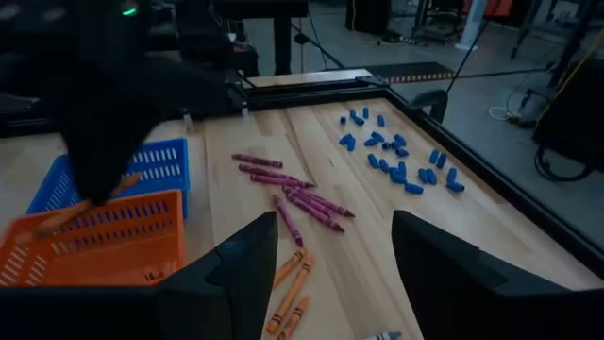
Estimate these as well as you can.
If a printer prints this photo starting from its bottom edge, which of the magenta crayon @ (288, 220) or the orange crayon @ (294, 319) gets printed first? -> The orange crayon
Scanning sideways across the image, starting from which edge, left or right, would the orange basket @ (116, 248) turn up later? -> Right
Sorting by position in the frame with the lowest in the image listed first, which of the magenta crayon @ (288, 220) or the orange crayon @ (294, 319) comes first? -> The orange crayon
